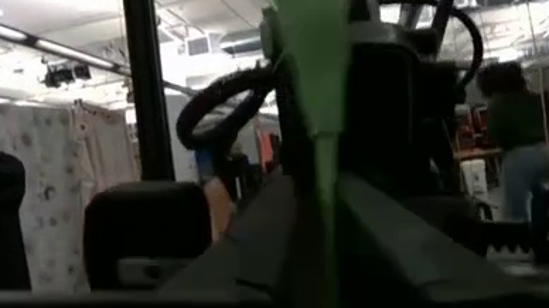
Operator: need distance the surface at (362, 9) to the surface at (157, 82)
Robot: 41.2 centimeters.
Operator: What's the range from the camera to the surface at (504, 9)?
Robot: 421.4 centimeters.
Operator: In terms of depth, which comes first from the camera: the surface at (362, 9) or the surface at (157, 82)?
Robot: The surface at (362, 9).
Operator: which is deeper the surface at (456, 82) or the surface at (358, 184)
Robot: The surface at (456, 82).
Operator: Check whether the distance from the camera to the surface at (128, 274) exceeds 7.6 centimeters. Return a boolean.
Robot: True
